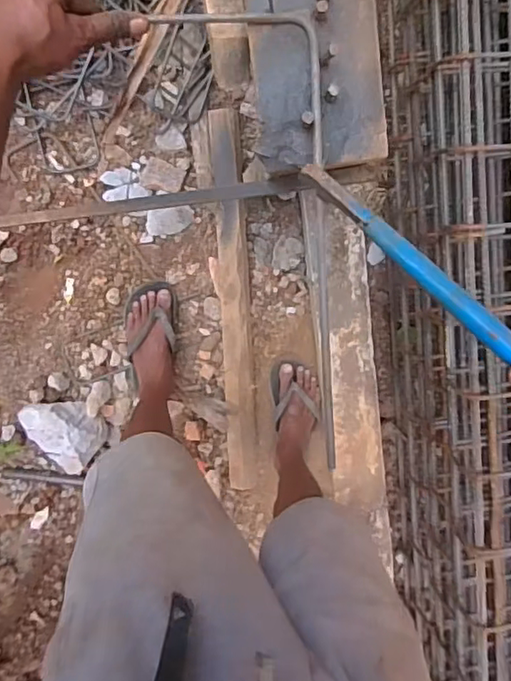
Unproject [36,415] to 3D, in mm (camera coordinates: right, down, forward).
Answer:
(-473, 155, 1238)

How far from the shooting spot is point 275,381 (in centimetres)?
139.7

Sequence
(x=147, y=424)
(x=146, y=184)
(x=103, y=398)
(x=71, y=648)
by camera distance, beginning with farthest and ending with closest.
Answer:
(x=103, y=398)
(x=146, y=184)
(x=147, y=424)
(x=71, y=648)

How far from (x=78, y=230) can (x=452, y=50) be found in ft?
2.816

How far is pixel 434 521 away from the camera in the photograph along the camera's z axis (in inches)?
46.81

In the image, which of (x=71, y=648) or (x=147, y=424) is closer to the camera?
(x=71, y=648)

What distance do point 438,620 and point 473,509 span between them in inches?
15.68

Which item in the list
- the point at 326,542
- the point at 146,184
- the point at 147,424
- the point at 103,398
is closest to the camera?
the point at 326,542

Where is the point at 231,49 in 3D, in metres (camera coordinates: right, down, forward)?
(-0.024, -0.291, 0.522)

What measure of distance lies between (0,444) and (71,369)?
8.49 inches

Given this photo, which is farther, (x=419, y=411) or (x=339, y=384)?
(x=339, y=384)

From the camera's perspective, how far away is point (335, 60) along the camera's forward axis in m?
0.496

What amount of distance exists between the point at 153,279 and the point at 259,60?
86.7 centimetres

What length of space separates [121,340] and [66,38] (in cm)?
94.6

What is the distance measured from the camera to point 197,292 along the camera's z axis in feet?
4.377

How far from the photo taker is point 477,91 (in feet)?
2.915

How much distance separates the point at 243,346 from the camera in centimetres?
132.4

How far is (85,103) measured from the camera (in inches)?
46.53

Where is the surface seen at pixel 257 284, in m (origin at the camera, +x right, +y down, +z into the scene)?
(0.004, -0.139, 1.342)

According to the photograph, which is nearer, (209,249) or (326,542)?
(326,542)

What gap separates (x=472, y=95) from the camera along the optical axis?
890 millimetres

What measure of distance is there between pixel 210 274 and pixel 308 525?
67.4 centimetres

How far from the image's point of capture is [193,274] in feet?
4.343
